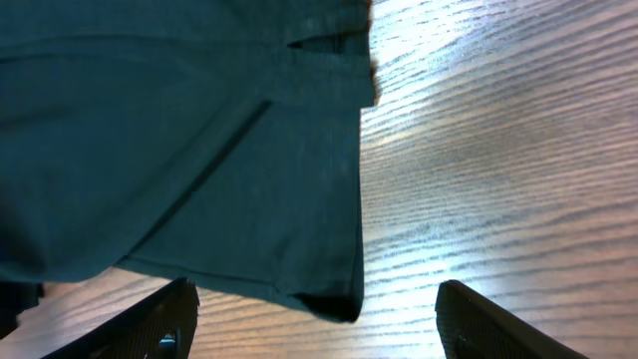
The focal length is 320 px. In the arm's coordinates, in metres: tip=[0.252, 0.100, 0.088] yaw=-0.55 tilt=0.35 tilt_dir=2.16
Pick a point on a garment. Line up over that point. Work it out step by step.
Garment: at (182, 103)
Spot straight below the gripper: (370, 193)
Offset right in the picture ≈ -0.123 m
Offset up in the picture ≈ 0.048 m
Picture right, in the arm's axes = (cos(yaw), sin(yaw)) = (cos(-0.55), sin(-0.55)) = (0.853, -0.523)
Picture up, in the arm's axes = (-sin(yaw), cos(yaw)) = (0.523, 0.853)
Move = offset right × picture right + offset up × picture up = -0.123 × (0.853, -0.523) + 0.048 × (0.523, 0.853) = (-0.080, 0.105) m
Goal = tip + move = (0.252, 0.100) + (-0.080, 0.105) = (0.172, 0.205) m
Distance to move = √((-0.080)² + 0.105²) = 0.132 m
Lined up already (within 0.02 m)? 0.132 ≥ 0.02, so no
